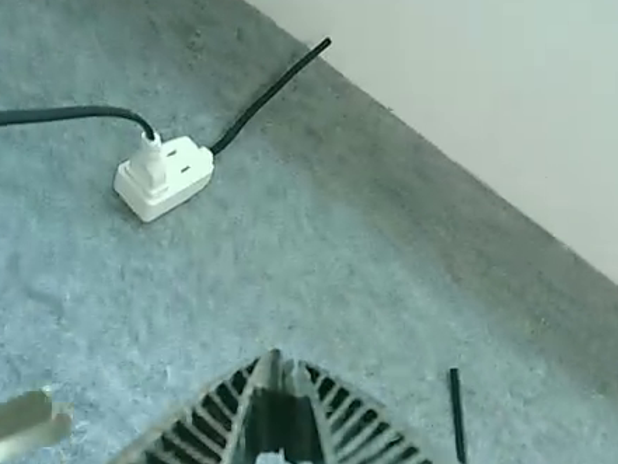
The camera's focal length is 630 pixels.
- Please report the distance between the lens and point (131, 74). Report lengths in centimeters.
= 40.2
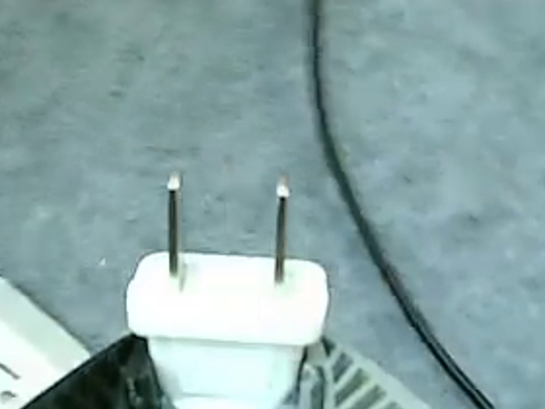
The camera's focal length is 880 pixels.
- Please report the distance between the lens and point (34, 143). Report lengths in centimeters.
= 22.4
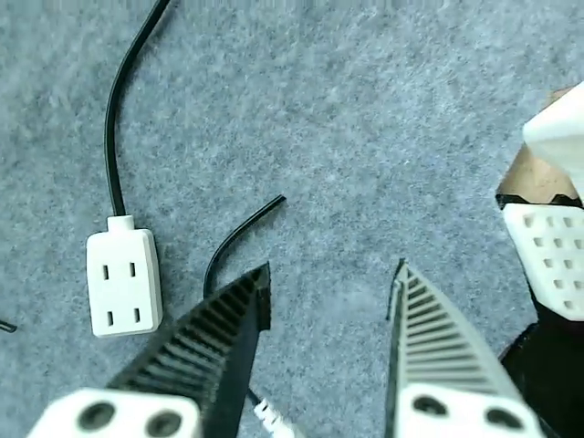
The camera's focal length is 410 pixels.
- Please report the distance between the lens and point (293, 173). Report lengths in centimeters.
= 20.4
